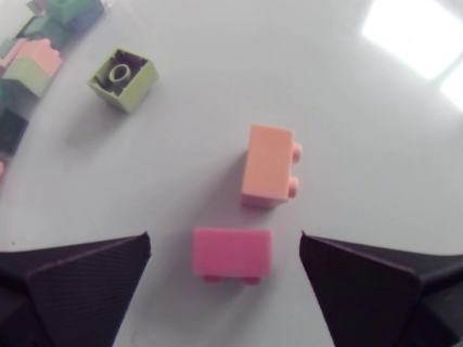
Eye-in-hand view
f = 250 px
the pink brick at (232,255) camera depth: 9.3 centimeters
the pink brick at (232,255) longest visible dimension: 3.1 centimeters
